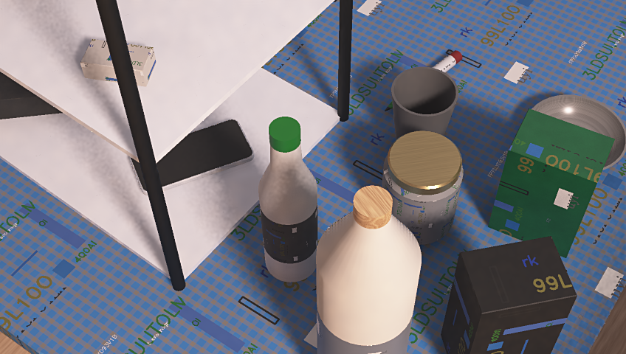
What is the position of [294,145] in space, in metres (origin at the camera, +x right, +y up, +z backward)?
(-0.018, 0.029, -0.831)

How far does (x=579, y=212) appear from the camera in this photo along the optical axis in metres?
0.942

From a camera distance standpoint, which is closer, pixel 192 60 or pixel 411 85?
pixel 192 60

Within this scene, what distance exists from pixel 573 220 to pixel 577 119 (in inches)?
8.46

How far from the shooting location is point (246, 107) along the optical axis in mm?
1144

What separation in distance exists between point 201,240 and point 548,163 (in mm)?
394

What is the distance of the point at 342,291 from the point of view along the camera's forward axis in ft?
2.363

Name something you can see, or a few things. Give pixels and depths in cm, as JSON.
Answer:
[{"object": "box", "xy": [548, 180], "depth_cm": 92.8}]

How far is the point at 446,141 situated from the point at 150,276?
0.362 meters

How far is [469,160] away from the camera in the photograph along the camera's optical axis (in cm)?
109.8

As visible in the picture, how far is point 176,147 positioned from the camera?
1.094 meters

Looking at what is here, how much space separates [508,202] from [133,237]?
427 millimetres

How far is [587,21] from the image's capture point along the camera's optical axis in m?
1.244

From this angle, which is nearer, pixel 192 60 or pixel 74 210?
pixel 192 60

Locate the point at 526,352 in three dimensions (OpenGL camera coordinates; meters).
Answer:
(0.209, -0.172, -0.872)

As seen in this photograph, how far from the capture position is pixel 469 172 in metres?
1.087

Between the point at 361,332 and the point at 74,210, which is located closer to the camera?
the point at 361,332

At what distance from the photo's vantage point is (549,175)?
921mm
